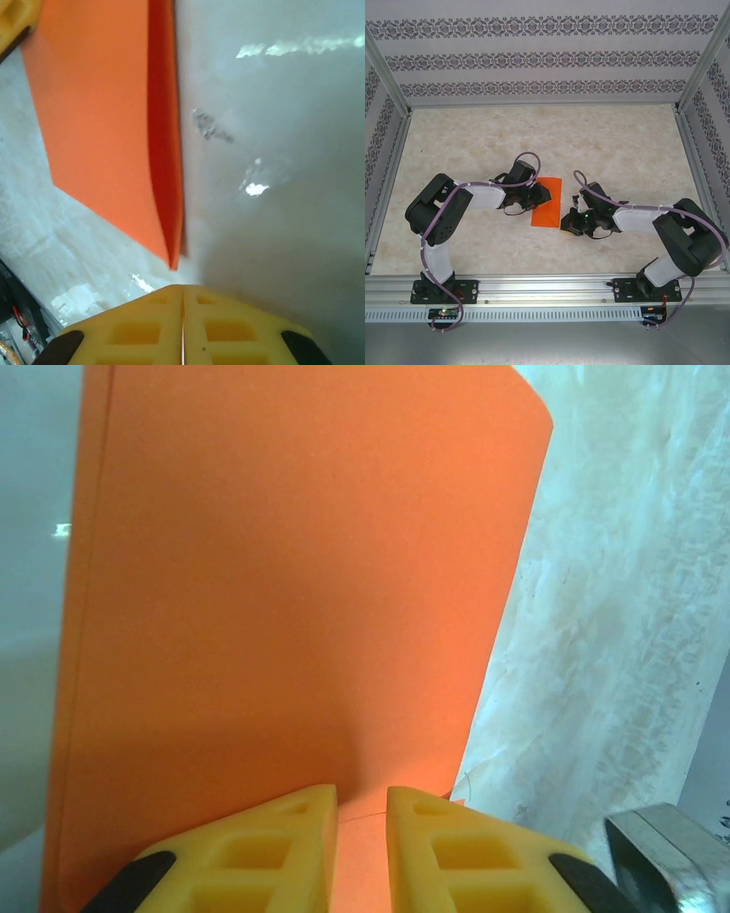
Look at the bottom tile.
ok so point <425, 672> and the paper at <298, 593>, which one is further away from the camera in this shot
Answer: Point <425, 672> is farther.
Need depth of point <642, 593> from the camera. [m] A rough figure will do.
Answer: Maybe 0.21 m.
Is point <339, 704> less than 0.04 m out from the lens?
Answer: No.
